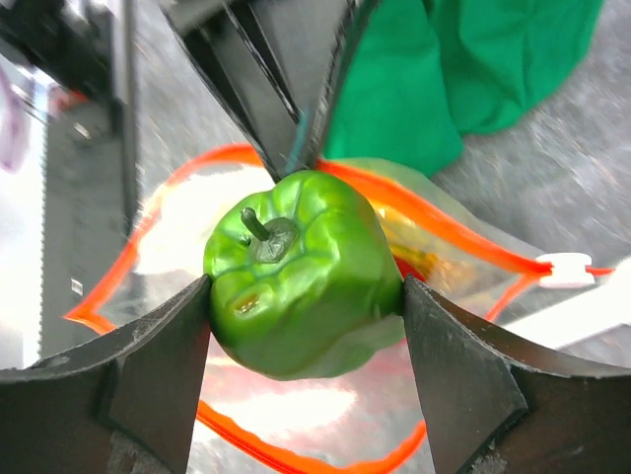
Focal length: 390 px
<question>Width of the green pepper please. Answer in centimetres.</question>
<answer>Looks like 6.8 centimeters.</answer>
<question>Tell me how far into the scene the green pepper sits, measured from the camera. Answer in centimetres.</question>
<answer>12.7 centimeters.</answer>
